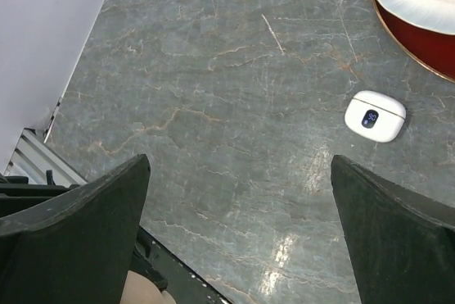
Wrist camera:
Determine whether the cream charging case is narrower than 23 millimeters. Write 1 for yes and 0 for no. 0
